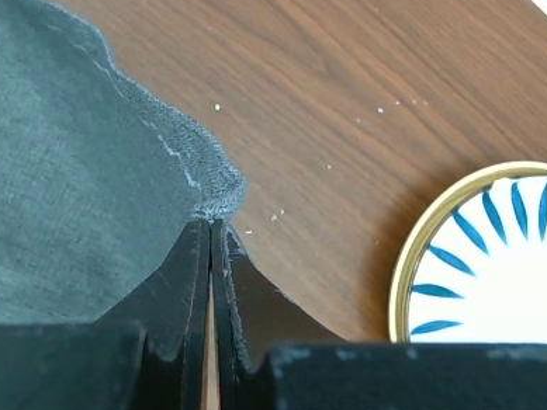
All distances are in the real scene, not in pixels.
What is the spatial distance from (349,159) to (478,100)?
4.34 inches

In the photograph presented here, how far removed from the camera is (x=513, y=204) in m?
0.394

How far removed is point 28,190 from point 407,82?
27.1 centimetres

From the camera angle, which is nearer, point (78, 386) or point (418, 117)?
point (78, 386)

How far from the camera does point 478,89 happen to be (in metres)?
0.415

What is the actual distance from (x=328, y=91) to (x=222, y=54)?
0.254ft

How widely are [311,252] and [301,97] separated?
10.5cm

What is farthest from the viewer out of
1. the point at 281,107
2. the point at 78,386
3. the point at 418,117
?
the point at 418,117

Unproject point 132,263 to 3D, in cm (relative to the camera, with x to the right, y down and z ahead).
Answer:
(-9.5, 3.9, 36.9)

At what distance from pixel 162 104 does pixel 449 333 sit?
9.76 inches

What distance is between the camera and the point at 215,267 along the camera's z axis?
11.0 cm

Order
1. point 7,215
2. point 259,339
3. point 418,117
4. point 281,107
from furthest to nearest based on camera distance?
point 418,117, point 281,107, point 7,215, point 259,339

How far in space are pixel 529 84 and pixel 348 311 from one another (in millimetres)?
217

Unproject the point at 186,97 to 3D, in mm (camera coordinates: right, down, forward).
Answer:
(-57, -71, 357)

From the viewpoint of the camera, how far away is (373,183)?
39.4cm

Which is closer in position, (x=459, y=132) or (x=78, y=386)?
(x=78, y=386)

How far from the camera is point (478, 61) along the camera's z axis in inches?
16.31

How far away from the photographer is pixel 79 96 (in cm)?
35.8

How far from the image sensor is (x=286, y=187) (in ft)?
1.238

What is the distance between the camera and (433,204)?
38.3 cm

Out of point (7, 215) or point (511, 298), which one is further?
point (511, 298)

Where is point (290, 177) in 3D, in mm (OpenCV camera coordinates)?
(11, -19, 378)

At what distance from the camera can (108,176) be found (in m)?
0.365
